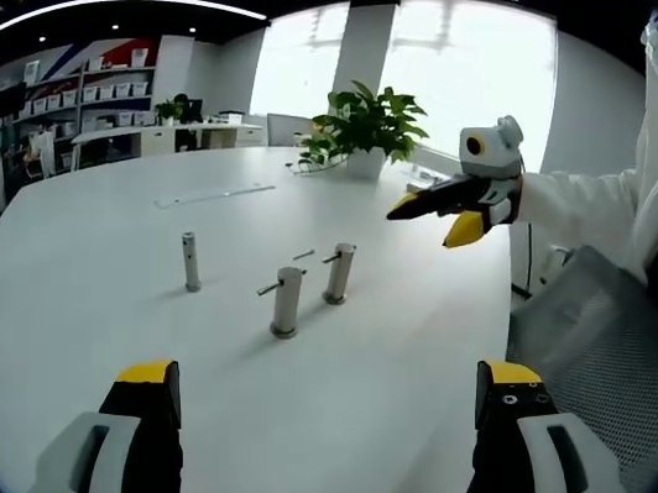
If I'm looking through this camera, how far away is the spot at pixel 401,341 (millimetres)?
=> 246 mm
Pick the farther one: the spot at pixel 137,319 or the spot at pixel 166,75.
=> The spot at pixel 166,75
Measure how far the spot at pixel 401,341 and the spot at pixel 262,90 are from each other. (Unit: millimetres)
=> 4484 mm
